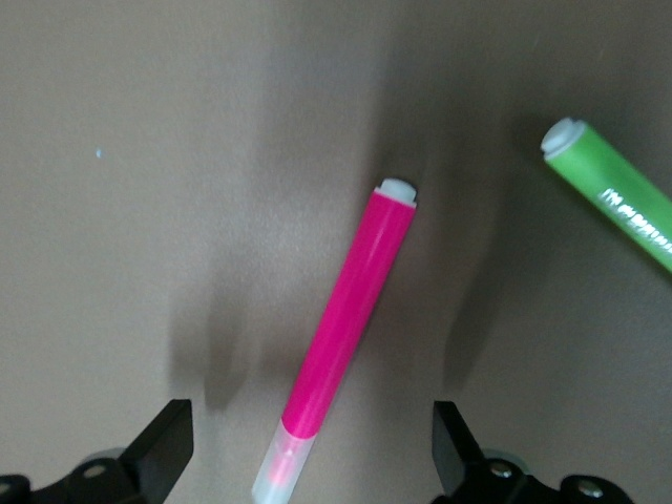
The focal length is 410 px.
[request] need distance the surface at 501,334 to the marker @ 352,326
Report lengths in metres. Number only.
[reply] 0.06
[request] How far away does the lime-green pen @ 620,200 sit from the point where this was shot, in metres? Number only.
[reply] 0.12
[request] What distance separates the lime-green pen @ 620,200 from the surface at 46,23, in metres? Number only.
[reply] 0.19
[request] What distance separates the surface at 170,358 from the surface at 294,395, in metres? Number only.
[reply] 0.05
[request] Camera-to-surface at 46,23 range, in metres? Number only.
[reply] 0.14
